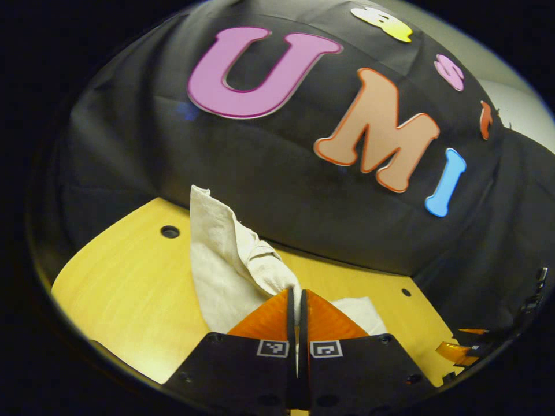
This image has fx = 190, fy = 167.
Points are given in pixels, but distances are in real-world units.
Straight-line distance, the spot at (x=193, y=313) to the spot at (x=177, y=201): 355 mm.
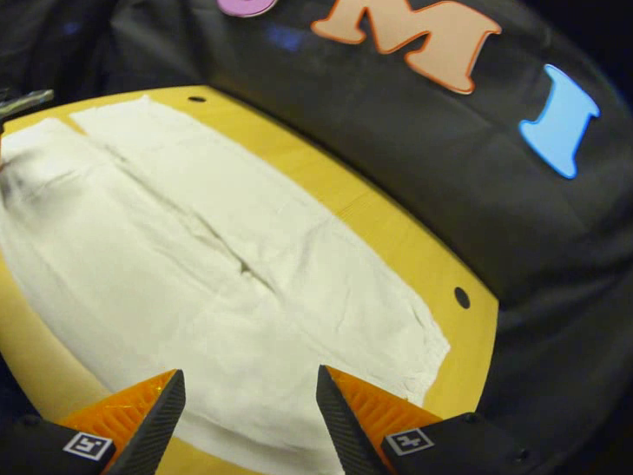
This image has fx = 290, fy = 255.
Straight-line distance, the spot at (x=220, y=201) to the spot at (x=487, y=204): 547 mm.
